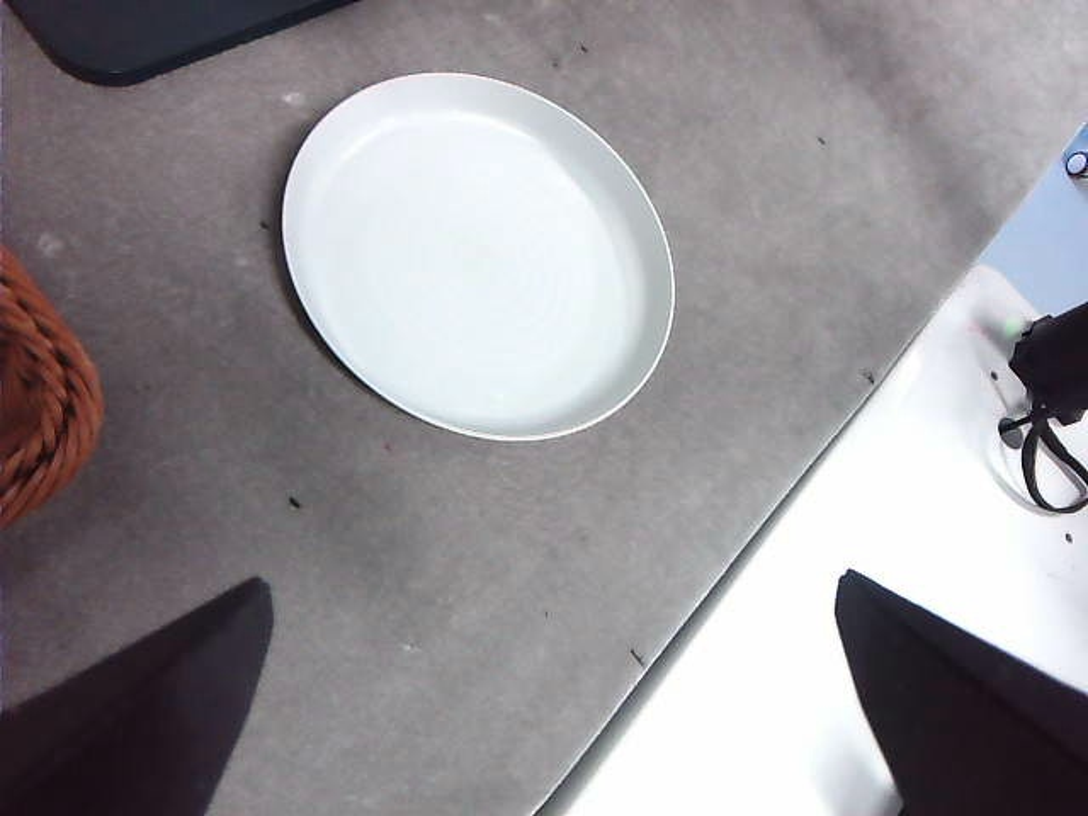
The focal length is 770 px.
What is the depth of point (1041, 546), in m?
0.458
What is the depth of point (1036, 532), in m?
0.460
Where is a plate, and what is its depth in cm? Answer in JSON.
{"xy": [638, 281], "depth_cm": 39.8}
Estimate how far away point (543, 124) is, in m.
0.398
